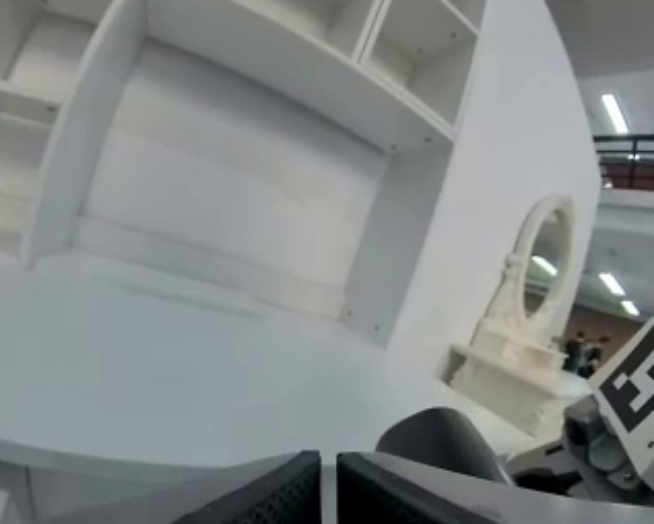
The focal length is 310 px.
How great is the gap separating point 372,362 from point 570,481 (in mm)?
404

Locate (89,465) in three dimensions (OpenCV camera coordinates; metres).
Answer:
(-0.124, 0.102, 0.116)

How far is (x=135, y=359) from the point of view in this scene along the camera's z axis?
242mm

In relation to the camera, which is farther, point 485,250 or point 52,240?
point 485,250

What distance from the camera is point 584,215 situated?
1644 mm

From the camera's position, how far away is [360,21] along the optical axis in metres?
0.57

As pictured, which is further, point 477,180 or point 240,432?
point 477,180

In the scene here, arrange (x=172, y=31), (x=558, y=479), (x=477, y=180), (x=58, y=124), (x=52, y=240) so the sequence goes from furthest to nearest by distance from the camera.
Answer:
(x=477, y=180)
(x=172, y=31)
(x=52, y=240)
(x=58, y=124)
(x=558, y=479)

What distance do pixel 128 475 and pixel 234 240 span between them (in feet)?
2.07

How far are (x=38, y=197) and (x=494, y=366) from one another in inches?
50.41

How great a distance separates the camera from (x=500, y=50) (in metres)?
1.06

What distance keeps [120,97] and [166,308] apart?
0.49 m

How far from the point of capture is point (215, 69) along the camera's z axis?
2.128 feet

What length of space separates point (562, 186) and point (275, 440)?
73.33 inches

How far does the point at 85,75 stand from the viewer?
14.02 inches

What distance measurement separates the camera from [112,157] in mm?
578

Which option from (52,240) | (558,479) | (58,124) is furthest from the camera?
(52,240)

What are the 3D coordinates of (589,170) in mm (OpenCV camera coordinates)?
(1613, -613, 1609)

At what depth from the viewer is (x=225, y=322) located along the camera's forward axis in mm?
463

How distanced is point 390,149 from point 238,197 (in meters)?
0.43

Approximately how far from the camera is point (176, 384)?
228 millimetres

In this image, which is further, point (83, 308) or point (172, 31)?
point (172, 31)

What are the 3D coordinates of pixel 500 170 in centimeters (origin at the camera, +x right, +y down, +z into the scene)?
(67.5, -37.3, 113.7)
